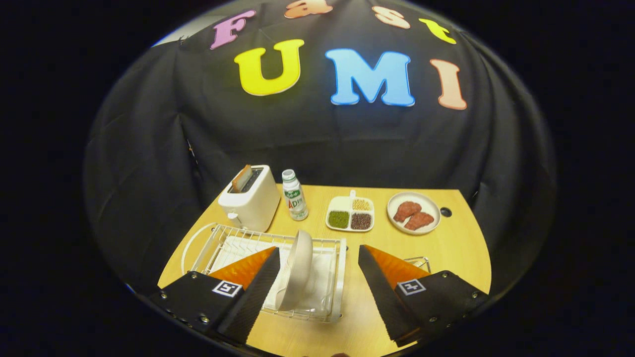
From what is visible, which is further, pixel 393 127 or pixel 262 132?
pixel 262 132

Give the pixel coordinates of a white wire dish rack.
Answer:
(233, 243)

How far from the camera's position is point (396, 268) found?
94mm

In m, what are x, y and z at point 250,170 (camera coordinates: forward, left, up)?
(0.485, 0.231, 0.054)

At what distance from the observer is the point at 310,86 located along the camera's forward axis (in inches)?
19.07

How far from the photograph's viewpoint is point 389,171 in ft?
2.207

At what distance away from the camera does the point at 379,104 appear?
50.4cm

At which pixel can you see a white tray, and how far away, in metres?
[350, 213], 0.502 metres

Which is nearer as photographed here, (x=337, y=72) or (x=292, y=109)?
(x=337, y=72)

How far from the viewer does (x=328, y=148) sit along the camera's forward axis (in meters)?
0.641

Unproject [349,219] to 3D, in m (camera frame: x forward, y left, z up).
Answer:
(0.481, -0.085, -0.122)

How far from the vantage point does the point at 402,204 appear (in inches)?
19.76

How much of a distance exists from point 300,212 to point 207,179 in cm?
69.0

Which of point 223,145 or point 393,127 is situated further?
point 223,145

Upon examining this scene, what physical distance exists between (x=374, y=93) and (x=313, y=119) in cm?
25.9

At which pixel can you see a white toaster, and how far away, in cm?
[253, 201], 39.6 cm

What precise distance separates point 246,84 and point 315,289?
2.625 ft

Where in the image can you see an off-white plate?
[298,270]

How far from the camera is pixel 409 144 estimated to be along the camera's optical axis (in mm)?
585

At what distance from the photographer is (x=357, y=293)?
0.943ft

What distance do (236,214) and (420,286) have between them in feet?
1.386

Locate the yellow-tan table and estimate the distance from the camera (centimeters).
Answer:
[449,248], 33.8 centimeters
